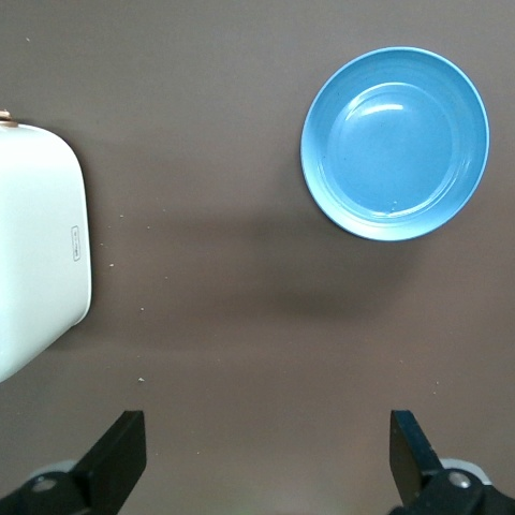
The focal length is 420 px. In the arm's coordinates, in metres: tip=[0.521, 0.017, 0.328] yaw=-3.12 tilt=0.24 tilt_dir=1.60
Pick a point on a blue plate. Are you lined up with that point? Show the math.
Blue plate: pixel (395, 142)
Where the gripper would land: (285, 222)
Offset right in the picture ~ 0.123 m
Offset up in the picture ~ 0.087 m
Picture right, in the arm's axes = (cos(yaw), sin(yaw)) = (cos(-3.12), sin(-3.12)) = (-1.000, -0.022)
Picture up, in the arm's axes = (-sin(yaw), cos(yaw)) = (0.022, -1.000)
Move = offset right * picture right + offset up * picture up = 0.123 * (-1.000, -0.022) + 0.087 * (0.022, -1.000) = (-0.121, -0.090) m
Target = tip + move = (0.521, 0.017) + (-0.121, -0.090) = (0.400, -0.073) m
Distance to move = sqrt((-0.121)**2 + (-0.090)**2) = 0.151 m
Lined up (within 0.02 m)? 0.151 >= 0.02, so no
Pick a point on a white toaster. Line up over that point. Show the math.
White toaster: pixel (24, 258)
Where the gripper would land: (285, 222)
Offset right in the picture ~ -0.223 m
Offset up in the picture ~ 0.005 m, after correcting for the viewing angle (in raw pixels, the point is below the landing spot)
Picture right, in the arm's axes = (cos(yaw), sin(yaw)) = (cos(-3.12), sin(-3.12)) = (-1.000, -0.022)
Picture up, in the arm's axes = (-sin(yaw), cos(yaw)) = (0.022, -1.000)
Move = offset right * picture right + offset up * picture up = -0.223 * (-1.000, -0.022) + 0.005 * (0.022, -1.000) = (0.223, 0.000) m
Target = tip + move = (0.521, 0.017) + (0.223, 0.000) = (0.744, 0.017) m
Distance to move = sqrt(0.223**2 + 0.000**2) = 0.223 m
Lined up already (within 0.02 m)? 0.223 >= 0.02, so no
